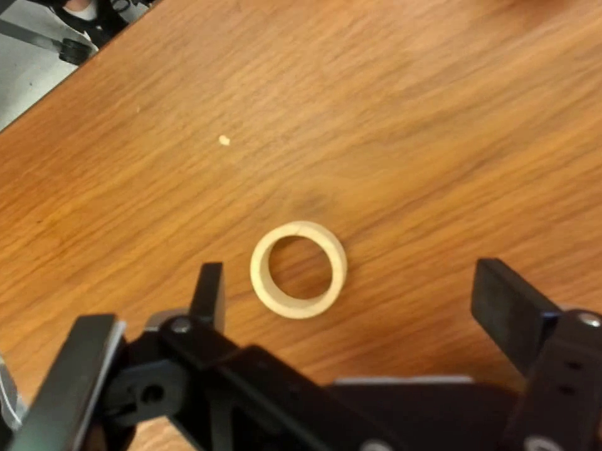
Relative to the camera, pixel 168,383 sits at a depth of one hundred twelve millimetres.
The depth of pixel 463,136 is one hundred eighty-four millimetres.
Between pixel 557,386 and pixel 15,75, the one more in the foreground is pixel 557,386.
